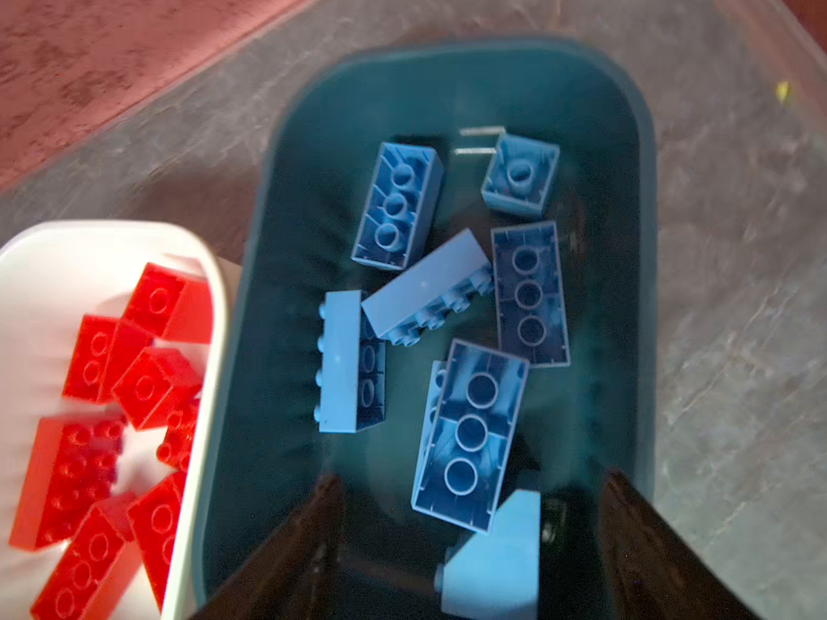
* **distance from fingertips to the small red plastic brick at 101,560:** 23.7 centimeters
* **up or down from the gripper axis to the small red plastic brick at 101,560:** down
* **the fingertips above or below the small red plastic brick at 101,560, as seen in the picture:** above
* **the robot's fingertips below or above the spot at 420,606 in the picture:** above
